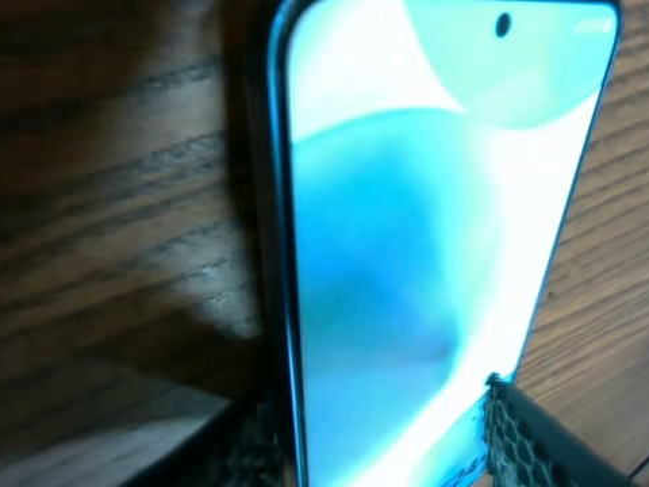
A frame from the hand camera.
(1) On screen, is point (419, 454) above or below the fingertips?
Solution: below
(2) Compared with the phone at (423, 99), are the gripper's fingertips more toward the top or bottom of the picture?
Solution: bottom
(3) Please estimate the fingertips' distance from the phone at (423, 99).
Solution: 0.064 m
